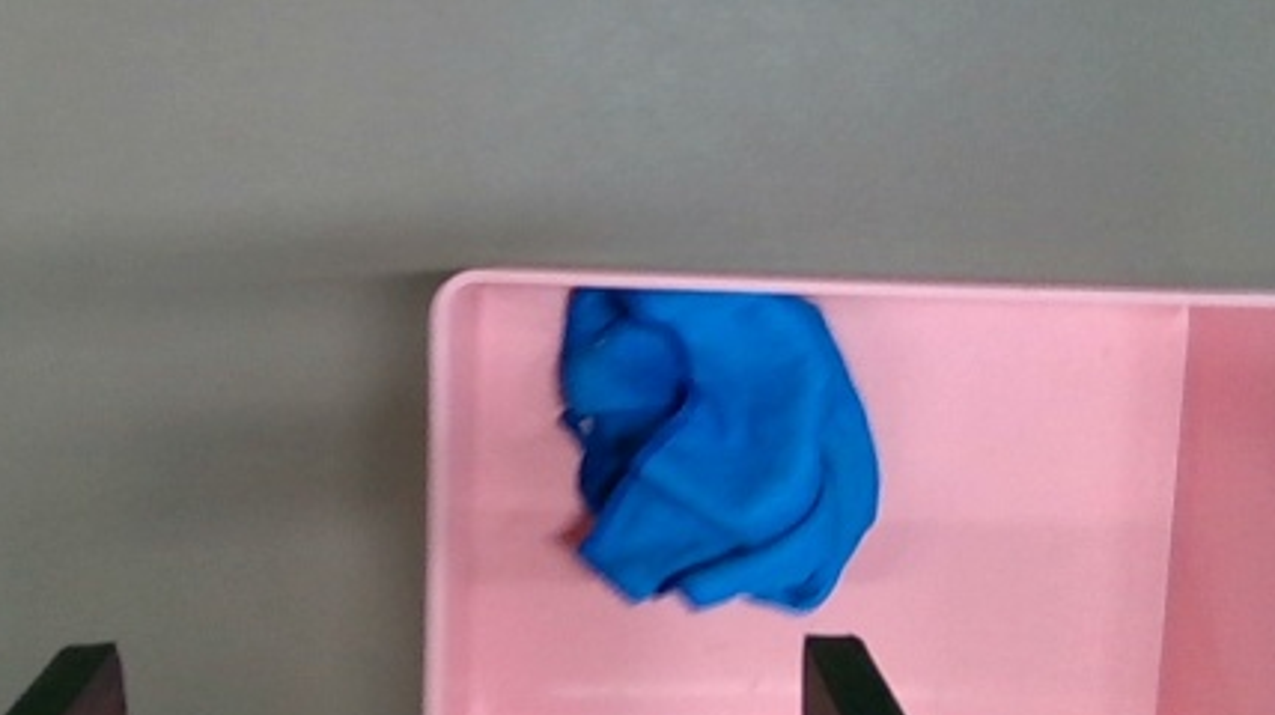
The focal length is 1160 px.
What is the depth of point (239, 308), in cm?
48.1
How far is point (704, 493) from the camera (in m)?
0.44
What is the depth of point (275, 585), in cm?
49.4
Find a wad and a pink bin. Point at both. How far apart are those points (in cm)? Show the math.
Wad: at (719, 454), depth ~ 44.5 cm
Pink bin: at (1261, 504), depth ~ 44.3 cm
Gap in the image plane ~ 21.2 cm
Depth gap = 44.5 - 44.3 = 0.2 cm
Total distance = sqrt(gap in the image plane**2 + depth gap**2) = sqrt(21.2**2 + 0.2**2) = 21.2 cm
